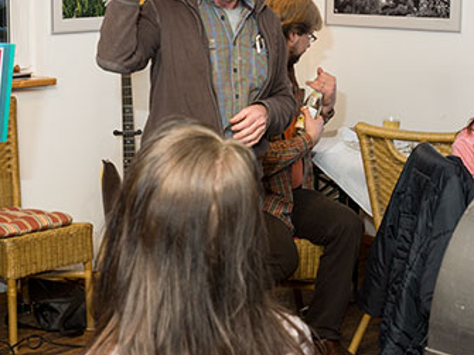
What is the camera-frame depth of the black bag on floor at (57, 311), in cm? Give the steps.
Edge pixels: (62, 282), (62, 335)
Real size parallel to the image plane ≈ 21.4 cm
Apparent size = 335 - 282 = 53 px
Focal length ≈ 1070 px
Distance = focal length · real size / apparent size = 1070 · 21.4 / 53 = 432.0 cm
